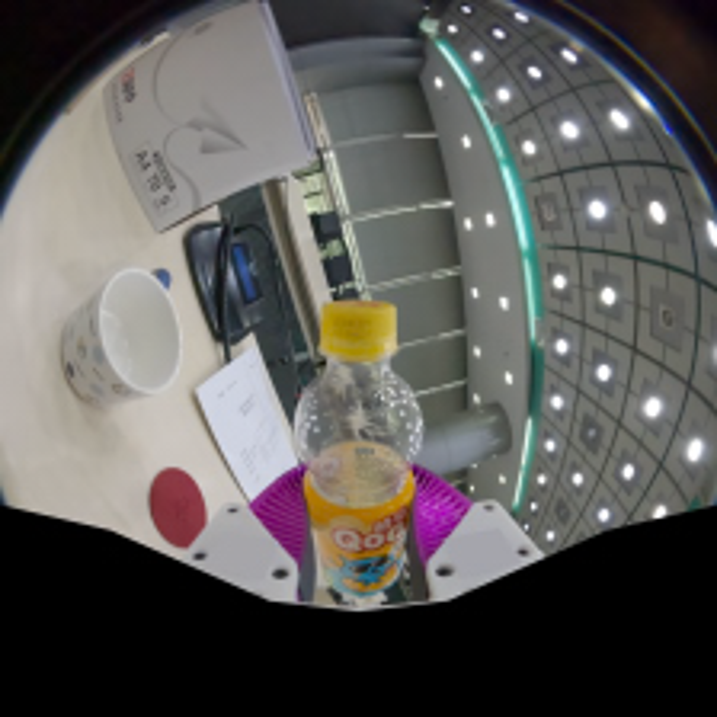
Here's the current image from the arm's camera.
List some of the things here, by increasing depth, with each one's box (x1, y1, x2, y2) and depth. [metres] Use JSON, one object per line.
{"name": "red round coaster", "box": [150, 467, 208, 547], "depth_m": 0.212}
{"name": "white paper sheet", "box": [195, 346, 298, 503], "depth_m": 0.411}
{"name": "black desk telephone", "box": [186, 221, 262, 346], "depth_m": 0.443}

